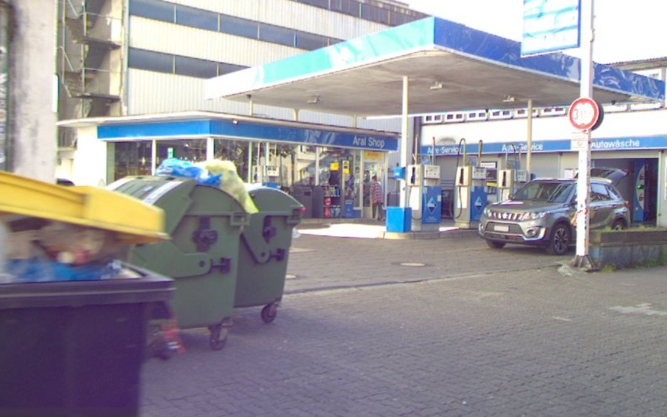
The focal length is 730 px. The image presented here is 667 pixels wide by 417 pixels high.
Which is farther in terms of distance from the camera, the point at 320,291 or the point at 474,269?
the point at 474,269

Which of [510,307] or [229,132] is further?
[229,132]

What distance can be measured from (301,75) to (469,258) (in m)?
7.59

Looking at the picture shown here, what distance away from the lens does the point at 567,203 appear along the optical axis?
15.8 metres

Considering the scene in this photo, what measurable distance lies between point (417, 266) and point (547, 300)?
114 inches

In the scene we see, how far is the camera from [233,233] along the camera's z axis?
6391 millimetres

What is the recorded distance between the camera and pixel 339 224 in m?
22.6

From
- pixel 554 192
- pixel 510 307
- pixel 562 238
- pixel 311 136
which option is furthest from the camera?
pixel 311 136

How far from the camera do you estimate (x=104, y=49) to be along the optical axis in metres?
29.5

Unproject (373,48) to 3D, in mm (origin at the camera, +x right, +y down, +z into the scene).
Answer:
(883, -3490, 16520)

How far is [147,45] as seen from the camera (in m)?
29.3

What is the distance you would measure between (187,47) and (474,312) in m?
24.5

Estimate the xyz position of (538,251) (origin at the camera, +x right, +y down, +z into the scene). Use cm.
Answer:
(428, 86, 1553)

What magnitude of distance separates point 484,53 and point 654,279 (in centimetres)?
607

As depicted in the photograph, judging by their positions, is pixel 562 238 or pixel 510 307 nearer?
pixel 510 307

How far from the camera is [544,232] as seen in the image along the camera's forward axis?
50.1 feet

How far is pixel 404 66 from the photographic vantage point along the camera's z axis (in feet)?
58.7

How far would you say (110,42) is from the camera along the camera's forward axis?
2856 cm

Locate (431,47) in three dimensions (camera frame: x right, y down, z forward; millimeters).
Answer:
(2114, -3378, 15991)

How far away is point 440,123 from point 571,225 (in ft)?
82.5

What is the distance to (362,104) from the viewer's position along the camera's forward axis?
85.3 feet

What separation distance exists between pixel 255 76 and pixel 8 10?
15.0m

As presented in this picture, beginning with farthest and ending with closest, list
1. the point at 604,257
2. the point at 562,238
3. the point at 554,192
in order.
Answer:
the point at 554,192, the point at 562,238, the point at 604,257
